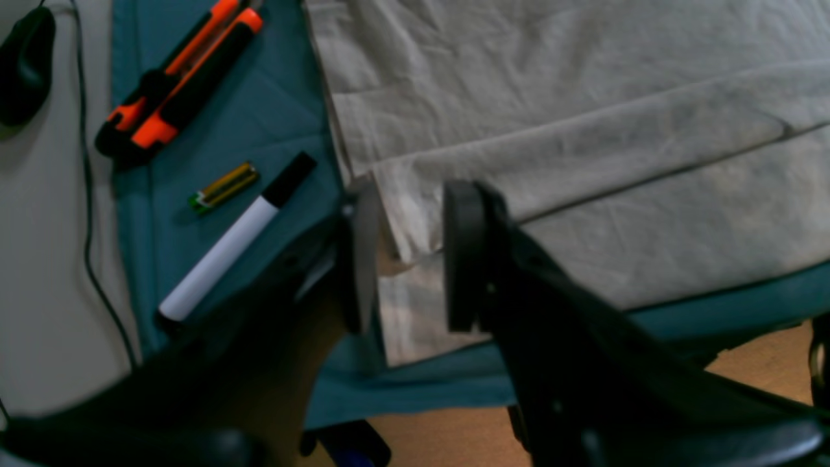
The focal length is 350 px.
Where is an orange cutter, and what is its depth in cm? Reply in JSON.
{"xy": [175, 83], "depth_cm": 24.1}
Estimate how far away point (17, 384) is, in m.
0.25
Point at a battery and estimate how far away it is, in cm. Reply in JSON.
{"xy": [224, 188], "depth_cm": 23.7}
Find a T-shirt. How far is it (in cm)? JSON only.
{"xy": [584, 130], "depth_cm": 22.6}
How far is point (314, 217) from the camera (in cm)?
23.9
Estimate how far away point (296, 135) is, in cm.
24.8
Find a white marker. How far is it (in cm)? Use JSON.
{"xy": [235, 240], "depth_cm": 23.2}
